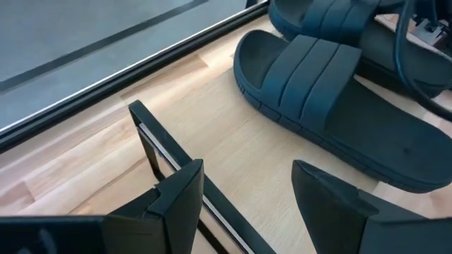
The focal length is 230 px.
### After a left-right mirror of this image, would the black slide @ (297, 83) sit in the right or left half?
left

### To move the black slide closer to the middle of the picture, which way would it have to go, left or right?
left

